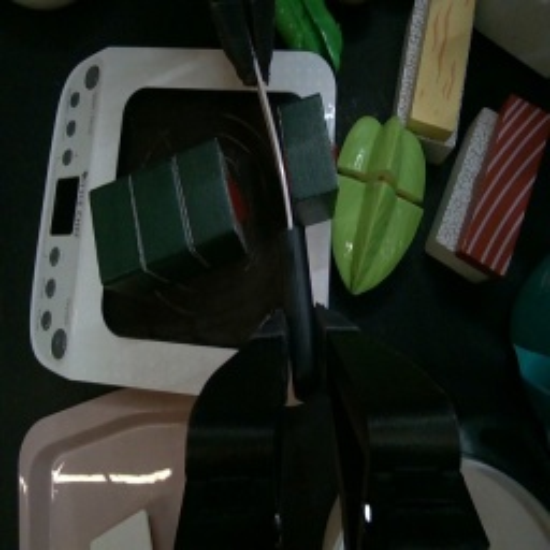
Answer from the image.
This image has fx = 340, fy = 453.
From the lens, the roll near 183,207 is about 15.1 cm away.
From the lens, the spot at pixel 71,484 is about 20.3 cm away.
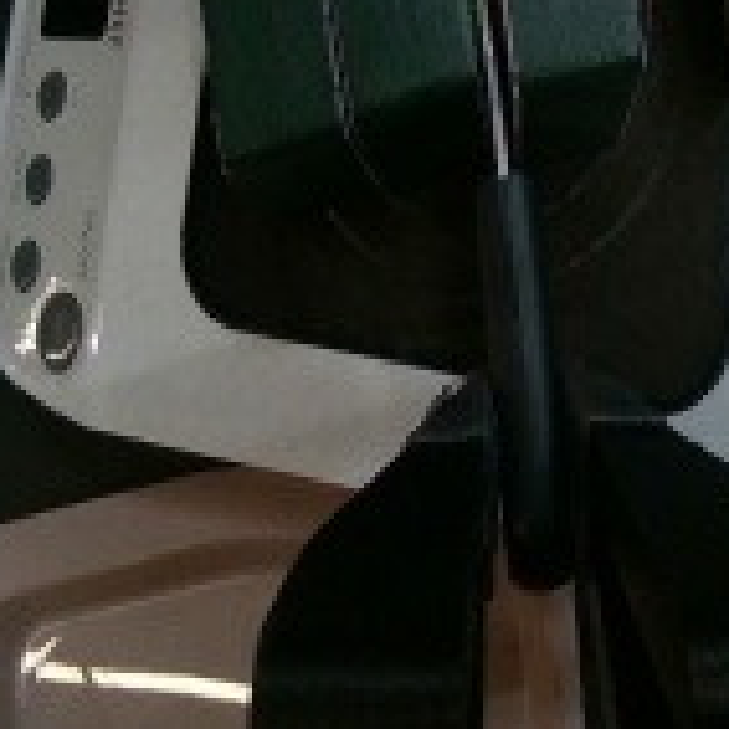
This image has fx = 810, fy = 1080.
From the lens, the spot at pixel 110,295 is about 17.3 cm away.
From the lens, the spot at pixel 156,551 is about 19.1 cm away.
